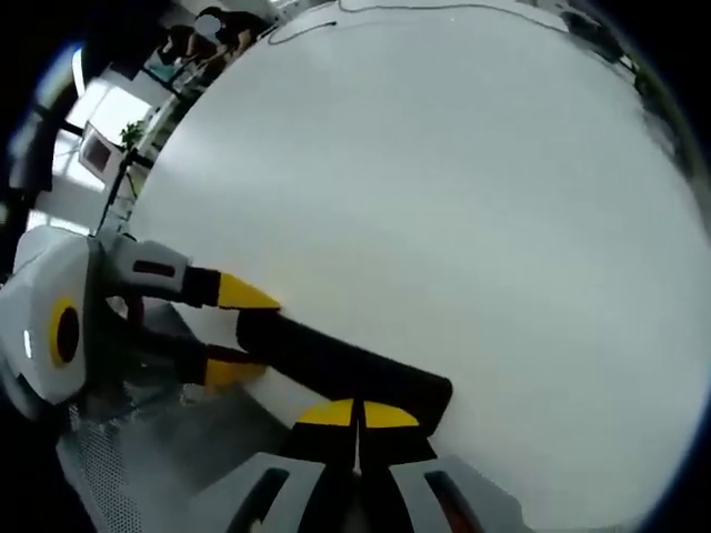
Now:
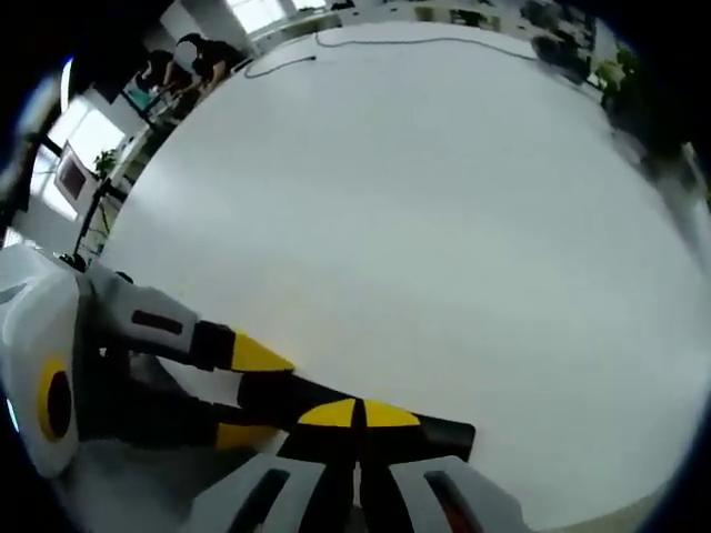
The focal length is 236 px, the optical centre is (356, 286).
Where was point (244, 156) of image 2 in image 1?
[261, 117]
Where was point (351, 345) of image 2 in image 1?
[338, 290]
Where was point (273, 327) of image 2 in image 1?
[272, 271]
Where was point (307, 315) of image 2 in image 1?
[301, 260]
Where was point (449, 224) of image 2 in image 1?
[447, 177]
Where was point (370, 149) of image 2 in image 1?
[377, 106]
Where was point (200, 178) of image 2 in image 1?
[221, 140]
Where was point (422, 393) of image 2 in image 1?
[401, 345]
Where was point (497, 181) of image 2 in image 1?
[504, 138]
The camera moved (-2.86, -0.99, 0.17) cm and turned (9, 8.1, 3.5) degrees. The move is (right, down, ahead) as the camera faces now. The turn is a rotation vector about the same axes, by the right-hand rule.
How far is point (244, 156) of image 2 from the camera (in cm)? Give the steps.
In image 1: (261, 117)
Lens distortion: too large to triangulate
Estimated depth ~ 24.0 cm
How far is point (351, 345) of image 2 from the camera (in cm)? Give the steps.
In image 1: (338, 290)
Lens distortion: small
With the camera's turn undone = (338, 290) rotated by (-9, -8.1, -3.5) degrees = (305, 330)
Parallax in x = 305 - 351 = -46 px
Pixels from centre = 305 - 356 = -51 px
Depth = (focal length * move right - pixels from centre * move ahead) / parallax = (236 * (-2.86) - (-51) * 0.17) / (-46) = (-674.96 - (-8.67)) / (-46) = -666.29 / (-46) = 14.5 cm
